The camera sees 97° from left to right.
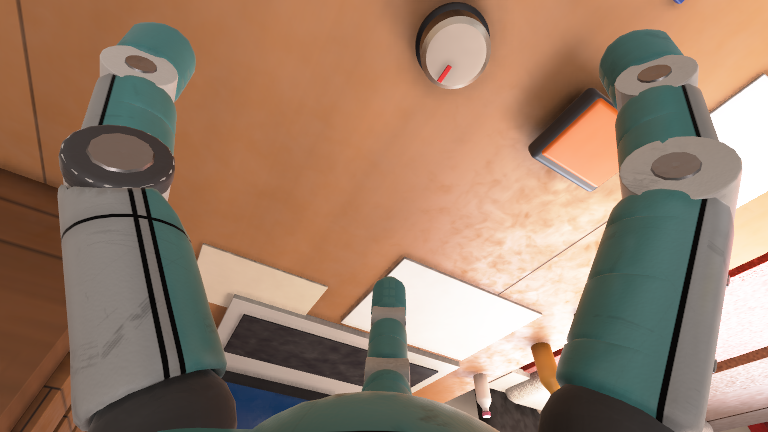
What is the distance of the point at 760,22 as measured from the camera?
1.298 feet

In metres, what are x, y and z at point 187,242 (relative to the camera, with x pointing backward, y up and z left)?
(-0.065, -0.005, 0.038)

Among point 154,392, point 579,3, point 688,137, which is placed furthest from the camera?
point 579,3

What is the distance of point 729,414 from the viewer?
206.0cm

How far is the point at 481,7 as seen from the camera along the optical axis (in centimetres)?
39.5

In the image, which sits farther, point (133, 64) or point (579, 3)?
point (579, 3)

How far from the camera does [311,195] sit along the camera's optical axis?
601 mm

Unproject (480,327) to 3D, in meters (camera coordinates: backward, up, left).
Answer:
(-0.879, -0.288, -0.249)

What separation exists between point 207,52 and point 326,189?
0.846 ft

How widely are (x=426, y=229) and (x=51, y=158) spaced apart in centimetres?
65.0

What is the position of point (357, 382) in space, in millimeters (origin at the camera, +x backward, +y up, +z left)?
(-1117, -547, 87)

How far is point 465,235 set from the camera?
2.157 feet

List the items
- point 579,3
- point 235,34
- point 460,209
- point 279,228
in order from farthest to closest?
point 279,228 → point 460,209 → point 235,34 → point 579,3

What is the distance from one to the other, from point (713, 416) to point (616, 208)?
10.137 feet

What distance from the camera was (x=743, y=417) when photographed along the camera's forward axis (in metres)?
2.073

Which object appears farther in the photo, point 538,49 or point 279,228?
point 279,228

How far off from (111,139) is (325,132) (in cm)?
46.3

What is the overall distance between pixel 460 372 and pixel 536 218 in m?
0.688

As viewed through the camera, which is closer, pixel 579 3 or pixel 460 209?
pixel 579 3

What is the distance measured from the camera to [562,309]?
823 millimetres

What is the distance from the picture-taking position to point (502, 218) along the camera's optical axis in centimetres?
62.3

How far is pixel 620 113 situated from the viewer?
85 millimetres

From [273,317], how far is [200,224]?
0.321m
